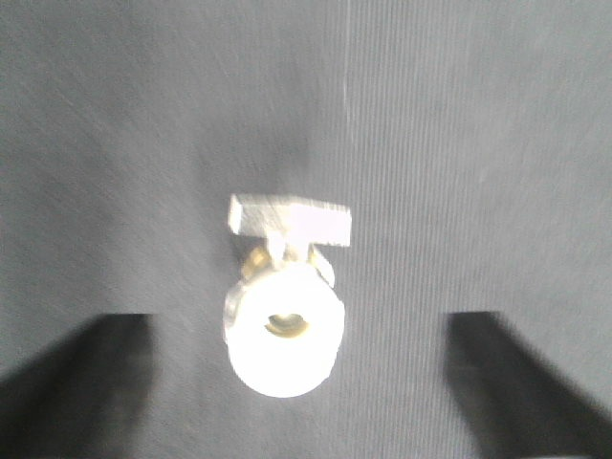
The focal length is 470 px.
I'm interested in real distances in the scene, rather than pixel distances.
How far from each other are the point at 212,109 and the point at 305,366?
0.370 ft

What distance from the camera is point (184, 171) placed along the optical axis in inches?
7.70

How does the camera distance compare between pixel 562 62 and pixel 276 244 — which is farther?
pixel 562 62

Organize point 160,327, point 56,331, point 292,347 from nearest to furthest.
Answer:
1. point 292,347
2. point 160,327
3. point 56,331

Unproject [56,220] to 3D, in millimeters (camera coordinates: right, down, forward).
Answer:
(-99, 5, 197)

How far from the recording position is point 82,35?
192 mm

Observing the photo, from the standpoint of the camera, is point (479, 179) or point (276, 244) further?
point (479, 179)

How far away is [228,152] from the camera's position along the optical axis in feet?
0.646

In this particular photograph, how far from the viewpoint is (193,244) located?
194mm

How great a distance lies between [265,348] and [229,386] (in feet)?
0.243

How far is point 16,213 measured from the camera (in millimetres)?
197

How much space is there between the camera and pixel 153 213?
7.73 inches

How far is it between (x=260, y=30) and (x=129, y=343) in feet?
0.451

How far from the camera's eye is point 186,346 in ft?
0.610

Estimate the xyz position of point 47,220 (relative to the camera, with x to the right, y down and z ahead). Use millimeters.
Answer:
(-103, 5, 197)

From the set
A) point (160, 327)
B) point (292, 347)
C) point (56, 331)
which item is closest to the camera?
point (292, 347)

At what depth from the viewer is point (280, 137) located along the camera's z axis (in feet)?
0.640

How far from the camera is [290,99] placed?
7.63 inches

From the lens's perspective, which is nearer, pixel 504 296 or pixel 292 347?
pixel 292 347

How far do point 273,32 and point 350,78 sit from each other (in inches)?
1.42

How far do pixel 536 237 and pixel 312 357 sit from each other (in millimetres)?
118

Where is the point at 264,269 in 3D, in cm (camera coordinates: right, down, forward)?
(-0.9, 1.8, 13.6)

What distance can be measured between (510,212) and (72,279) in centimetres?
18.4
